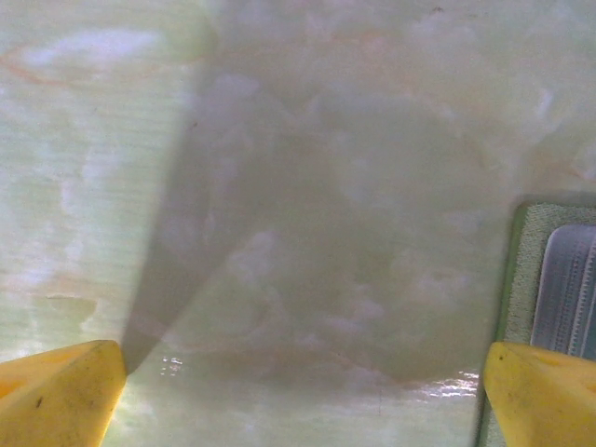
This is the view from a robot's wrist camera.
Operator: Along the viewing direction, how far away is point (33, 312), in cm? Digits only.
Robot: 9.1
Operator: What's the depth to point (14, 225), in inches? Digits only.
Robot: 3.5
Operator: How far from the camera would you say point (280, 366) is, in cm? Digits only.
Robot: 9.8
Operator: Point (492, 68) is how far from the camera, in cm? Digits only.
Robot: 9.1
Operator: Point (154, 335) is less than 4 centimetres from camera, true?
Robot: no
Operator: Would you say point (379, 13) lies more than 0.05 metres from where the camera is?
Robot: yes
